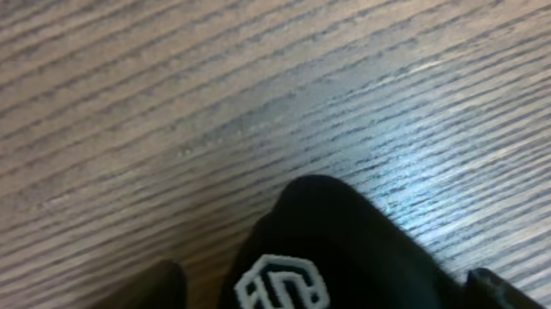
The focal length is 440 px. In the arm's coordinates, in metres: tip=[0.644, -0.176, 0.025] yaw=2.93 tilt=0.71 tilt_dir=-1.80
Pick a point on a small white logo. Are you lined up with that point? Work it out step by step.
Small white logo: pixel (291, 304)
Spot straight below the gripper: (322, 284)
Offset right in the image ≈ -0.006 m
Offset up in the image ≈ -0.003 m
Image right, in the arm's axes = (cos(yaw), sin(yaw)) = (cos(2.93), sin(2.93)) = (-0.978, 0.210)
Image up, in the arm's axes = (-sin(yaw), cos(yaw)) = (-0.210, -0.978)
Move = offset right * image right + offset up * image up = -0.006 * (-0.978, 0.210) + (-0.003) * (-0.210, -0.978) = (0.006, 0.002) m
Goal = tip + move = (0.644, -0.176) + (0.006, 0.002) = (0.650, -0.174) m
Distance to move = sqrt(0.006^2 + 0.002^2) = 0.006 m
Lined up (within 0.02 m)? 0.006 < 0.02, so yes
